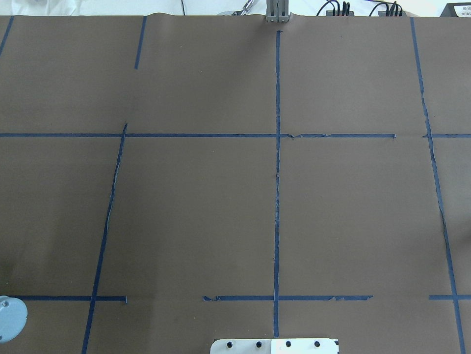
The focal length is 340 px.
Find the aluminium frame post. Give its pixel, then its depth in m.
(277, 11), 0.990 m
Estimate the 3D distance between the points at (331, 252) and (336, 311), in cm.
12.8
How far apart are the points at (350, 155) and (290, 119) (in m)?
0.186
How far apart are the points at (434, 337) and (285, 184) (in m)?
0.473
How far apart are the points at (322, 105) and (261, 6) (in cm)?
50.4
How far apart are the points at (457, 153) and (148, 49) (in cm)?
90.2
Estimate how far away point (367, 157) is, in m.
0.879
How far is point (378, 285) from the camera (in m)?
0.767
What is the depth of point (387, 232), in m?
0.815
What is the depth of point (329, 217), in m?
0.821
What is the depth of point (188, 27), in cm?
102.3
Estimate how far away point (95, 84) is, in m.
0.944
